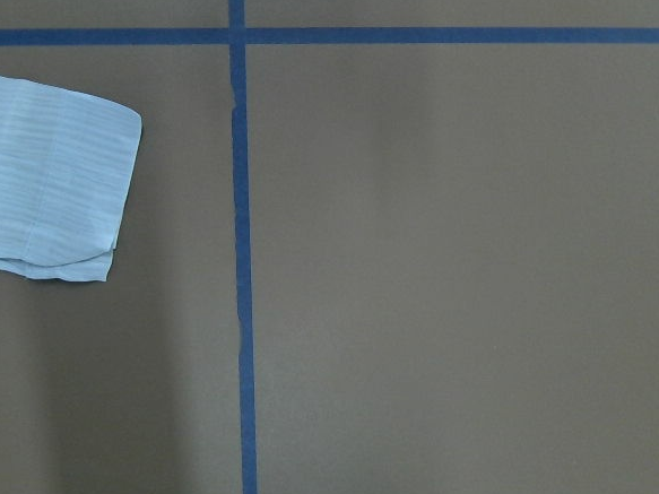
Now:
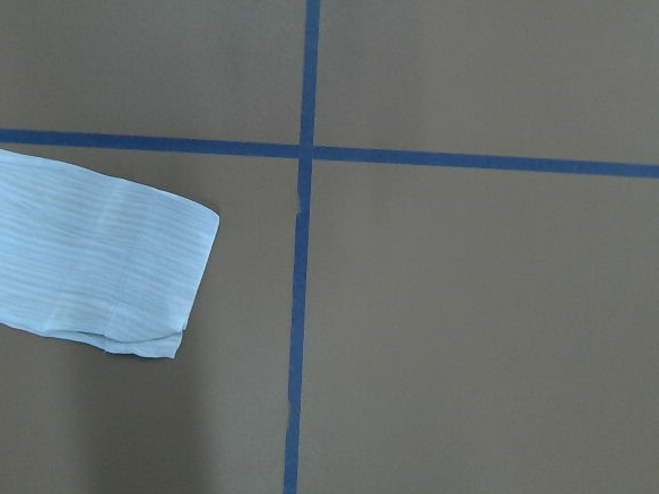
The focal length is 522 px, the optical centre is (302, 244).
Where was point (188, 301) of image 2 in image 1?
[114, 215]
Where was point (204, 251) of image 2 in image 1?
[127, 158]
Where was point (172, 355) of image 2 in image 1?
[103, 278]
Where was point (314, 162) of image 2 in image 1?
[247, 47]
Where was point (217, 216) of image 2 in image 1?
[139, 116]
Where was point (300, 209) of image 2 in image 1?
[234, 104]
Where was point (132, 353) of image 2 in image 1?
[57, 278]
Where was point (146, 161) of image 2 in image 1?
[51, 57]
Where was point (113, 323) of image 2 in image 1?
[32, 246]
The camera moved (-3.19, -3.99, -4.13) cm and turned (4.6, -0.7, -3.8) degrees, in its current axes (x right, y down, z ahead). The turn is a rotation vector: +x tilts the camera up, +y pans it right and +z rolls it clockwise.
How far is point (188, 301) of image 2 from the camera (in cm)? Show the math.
Match in image 1: (114, 215)
Lens distortion: small
With the camera's turn undone = (114, 215) rotated by (-4.6, 0.7, 3.8) degrees = (123, 245)
Shift in x = 123 - 188 = -65 px
Pixels from centre = 123 - 302 = -179 px
Depth = (focal length * move right - pixels from centre * move ahead) / shift = (522 * (-3.19) - (-179) * (-4.13)) / (-65) = (-1665.18 - 739.27) / (-65) = -2404.45 / (-65) = 37.0 cm
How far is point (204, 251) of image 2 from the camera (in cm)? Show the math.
Match in image 1: (127, 158)
Lens distortion: small
With the camera's turn undone = (127, 158) rotated by (-4.6, 0.7, 3.8) degrees = (141, 190)
Shift in x = 141 - 204 = -63 px
Pixels from centre = 141 - 302 = -161 px
Depth = (focal length * move right - pixels from centre * move ahead) / shift = (522 * (-3.19) - (-161) * (-4.13)) / (-63) = (-1665.18 - 664.93) / (-63) = -2330.11 / (-63) = 37.0 cm
